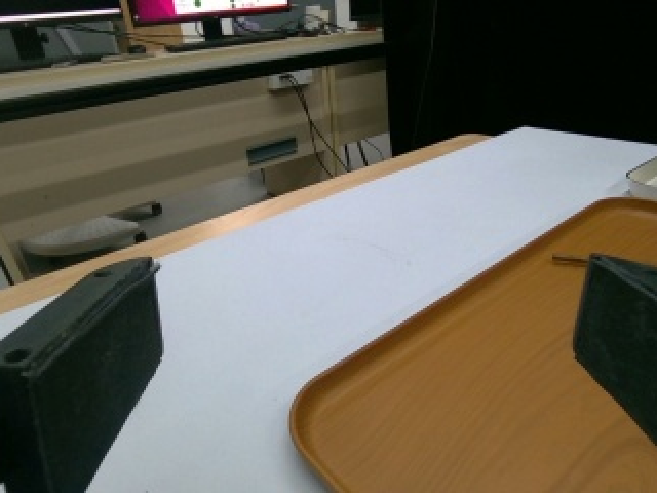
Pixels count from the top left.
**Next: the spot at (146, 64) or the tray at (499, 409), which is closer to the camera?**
The tray at (499, 409), I think.

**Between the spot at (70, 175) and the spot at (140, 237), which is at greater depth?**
The spot at (140, 237), by depth.

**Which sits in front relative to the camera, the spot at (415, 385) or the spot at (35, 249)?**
The spot at (415, 385) sits closer.

